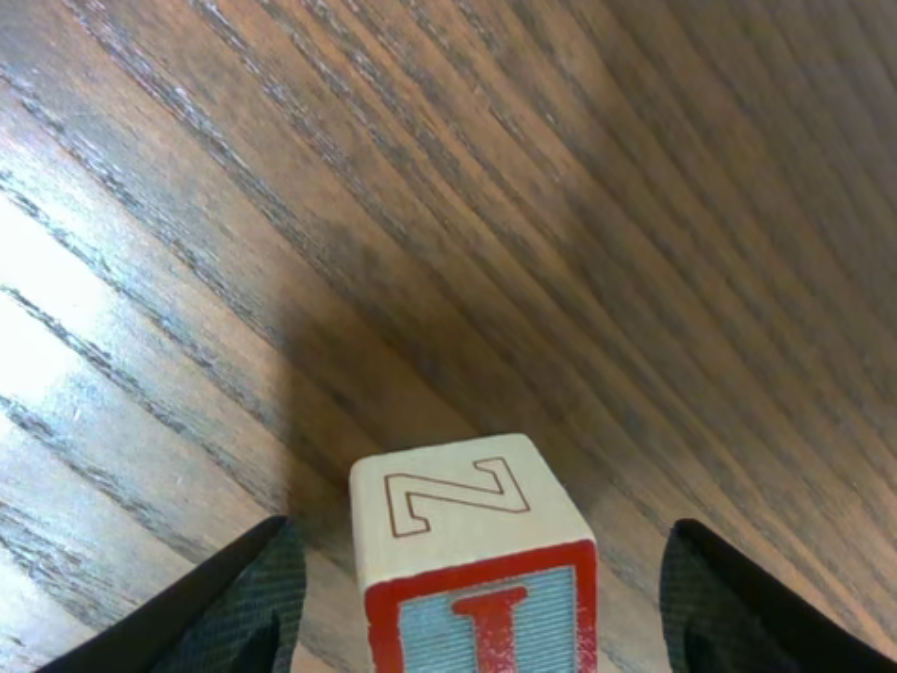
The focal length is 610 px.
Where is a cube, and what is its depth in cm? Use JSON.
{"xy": [475, 540], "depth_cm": 7.7}
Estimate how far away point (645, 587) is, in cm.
12.3
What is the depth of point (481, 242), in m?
0.09
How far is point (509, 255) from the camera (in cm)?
9.6
